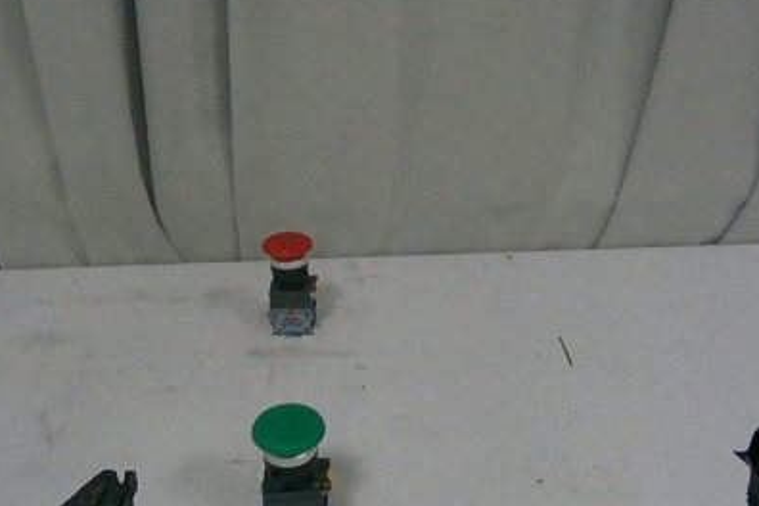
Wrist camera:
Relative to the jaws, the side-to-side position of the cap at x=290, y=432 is 3.9 centimetres to the left.
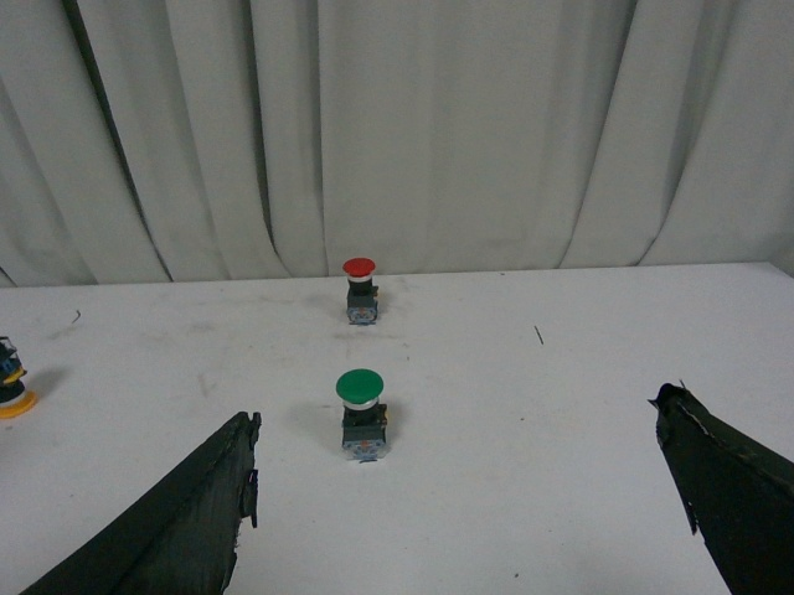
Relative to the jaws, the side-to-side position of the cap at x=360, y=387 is 3.9 centimetres to the left.
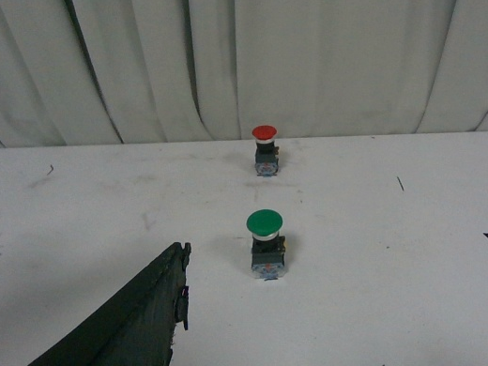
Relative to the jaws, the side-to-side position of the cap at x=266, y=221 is 3.9 centimetres to the left.
